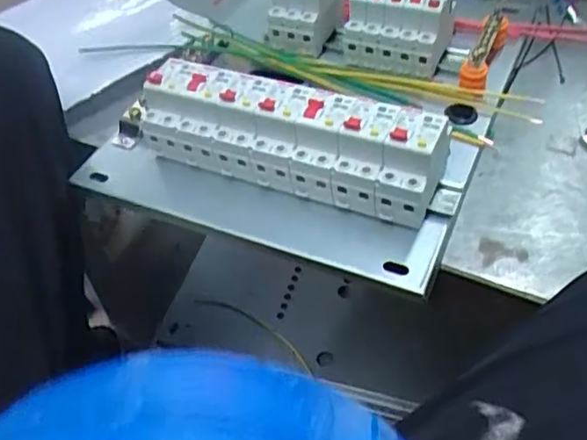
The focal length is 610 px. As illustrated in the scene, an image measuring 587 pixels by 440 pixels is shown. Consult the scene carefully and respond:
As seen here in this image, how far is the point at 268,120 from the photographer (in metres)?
0.48

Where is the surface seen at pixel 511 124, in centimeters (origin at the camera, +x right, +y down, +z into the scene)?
(20.6, -9.1, 57.9)

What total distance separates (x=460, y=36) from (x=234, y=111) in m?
0.32

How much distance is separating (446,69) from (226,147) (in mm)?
278

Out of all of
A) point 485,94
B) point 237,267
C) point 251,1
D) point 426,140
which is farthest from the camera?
point 251,1

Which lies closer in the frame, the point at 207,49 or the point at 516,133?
the point at 516,133

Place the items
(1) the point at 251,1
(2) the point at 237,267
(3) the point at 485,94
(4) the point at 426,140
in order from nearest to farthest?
(4) the point at 426,140 < (2) the point at 237,267 < (3) the point at 485,94 < (1) the point at 251,1

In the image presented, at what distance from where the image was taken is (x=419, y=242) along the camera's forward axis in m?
0.47

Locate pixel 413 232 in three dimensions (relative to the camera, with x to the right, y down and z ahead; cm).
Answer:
(9.3, 1.0, 47.7)

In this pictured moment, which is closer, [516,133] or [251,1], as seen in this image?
[516,133]

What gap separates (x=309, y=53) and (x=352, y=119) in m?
0.21

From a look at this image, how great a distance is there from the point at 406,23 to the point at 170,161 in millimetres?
263

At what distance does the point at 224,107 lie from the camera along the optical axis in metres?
0.49

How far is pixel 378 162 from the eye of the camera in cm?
45.9

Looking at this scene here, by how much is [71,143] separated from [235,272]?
7.70 inches

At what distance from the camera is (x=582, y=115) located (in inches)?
22.84

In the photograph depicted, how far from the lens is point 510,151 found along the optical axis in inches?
21.86

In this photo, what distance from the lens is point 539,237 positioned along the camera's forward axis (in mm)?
481

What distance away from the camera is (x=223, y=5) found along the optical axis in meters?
0.78

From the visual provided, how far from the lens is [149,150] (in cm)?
55.0

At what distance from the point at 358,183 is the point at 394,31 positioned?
0.21 metres

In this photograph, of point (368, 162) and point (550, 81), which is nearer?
point (368, 162)

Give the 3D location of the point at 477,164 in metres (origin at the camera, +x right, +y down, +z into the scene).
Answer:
(0.161, -0.048, 0.537)
